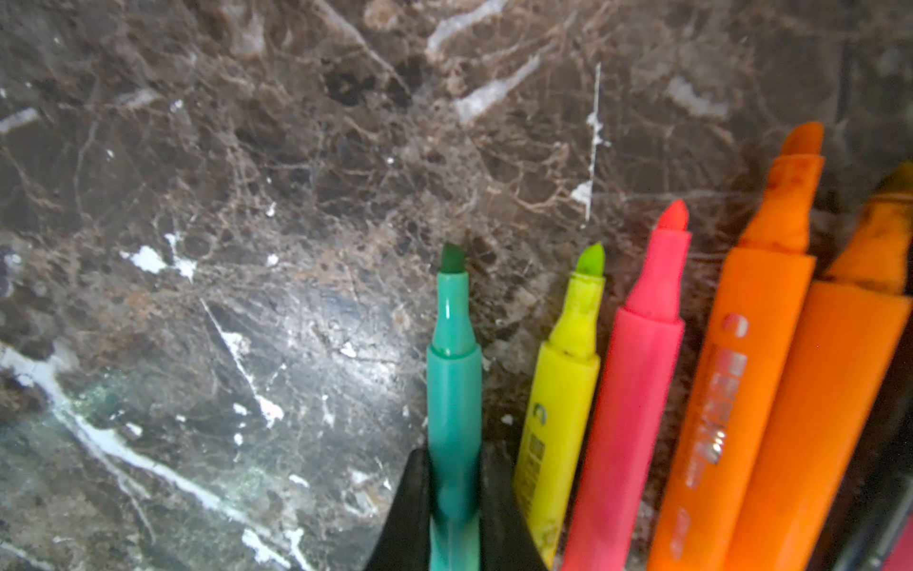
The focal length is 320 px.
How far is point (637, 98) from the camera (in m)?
0.078
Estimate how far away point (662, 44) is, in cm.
7.6
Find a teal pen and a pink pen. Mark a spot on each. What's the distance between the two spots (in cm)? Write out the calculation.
Teal pen: at (454, 351), depth ≈ 7.9 cm
Pink pen: at (648, 331), depth ≈ 7.5 cm
Offset across the image ≈ 4.6 cm
Depth offset = 7.9 − 7.5 = 0.4 cm
Straight-line distance = √(offset across the image² + depth offset²) = √(4.6² + 0.4²) = 4.6 cm
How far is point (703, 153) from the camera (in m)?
0.079
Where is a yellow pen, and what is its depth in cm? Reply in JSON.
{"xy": [568, 361], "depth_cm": 7.7}
